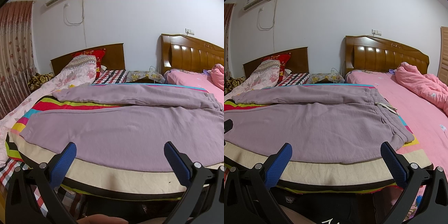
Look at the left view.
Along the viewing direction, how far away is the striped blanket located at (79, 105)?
The camera is 461 mm from the striped blanket located at (79, 105).
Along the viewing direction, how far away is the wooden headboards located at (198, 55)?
The camera is 1106 mm from the wooden headboards located at (198, 55).
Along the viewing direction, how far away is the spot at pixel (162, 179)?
The camera is 166 mm from the spot at pixel (162, 179).
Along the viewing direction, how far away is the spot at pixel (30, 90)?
The camera is 1603 mm from the spot at pixel (30, 90).
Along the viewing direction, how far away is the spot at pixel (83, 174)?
The camera is 203 mm from the spot at pixel (83, 174).
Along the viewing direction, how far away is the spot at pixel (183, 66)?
The camera is 1274 mm from the spot at pixel (183, 66).
